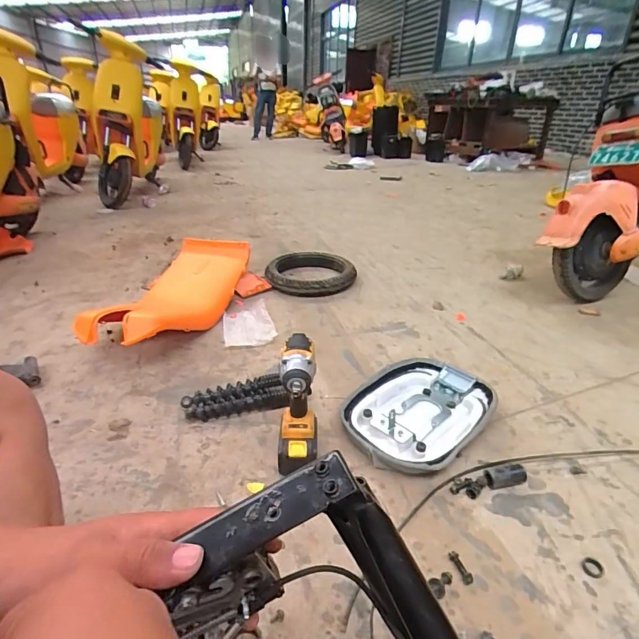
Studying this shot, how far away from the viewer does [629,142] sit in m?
1.364

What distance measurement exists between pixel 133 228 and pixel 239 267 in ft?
3.482

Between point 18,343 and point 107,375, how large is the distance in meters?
0.356

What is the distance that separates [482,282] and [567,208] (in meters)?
0.421

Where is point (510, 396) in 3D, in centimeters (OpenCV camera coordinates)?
(48.4, 19.6, 102.7)

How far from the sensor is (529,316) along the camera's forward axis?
4.625 ft

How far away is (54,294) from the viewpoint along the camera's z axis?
4.792ft

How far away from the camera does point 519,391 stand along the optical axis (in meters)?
1.047

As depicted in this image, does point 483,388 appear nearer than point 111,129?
Yes

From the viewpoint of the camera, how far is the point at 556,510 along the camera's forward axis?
2.430 ft

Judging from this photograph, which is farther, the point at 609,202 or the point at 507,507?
the point at 609,202

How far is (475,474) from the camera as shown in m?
0.800

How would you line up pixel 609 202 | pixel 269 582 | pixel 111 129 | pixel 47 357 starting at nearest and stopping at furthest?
pixel 269 582
pixel 47 357
pixel 609 202
pixel 111 129

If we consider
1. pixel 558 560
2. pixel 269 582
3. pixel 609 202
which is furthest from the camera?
pixel 609 202

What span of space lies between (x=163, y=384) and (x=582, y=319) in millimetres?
1384

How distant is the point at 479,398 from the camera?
971 millimetres

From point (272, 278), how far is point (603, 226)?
116.0 centimetres

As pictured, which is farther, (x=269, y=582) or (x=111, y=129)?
(x=111, y=129)

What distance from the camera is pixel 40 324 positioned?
1.264 m

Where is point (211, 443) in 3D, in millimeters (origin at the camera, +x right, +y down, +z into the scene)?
(-230, 265, 867)

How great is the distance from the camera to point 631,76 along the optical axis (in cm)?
137.4

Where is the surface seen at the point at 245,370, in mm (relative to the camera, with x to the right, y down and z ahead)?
(-201, 138, 1101)

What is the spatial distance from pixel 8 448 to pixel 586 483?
94.6 cm
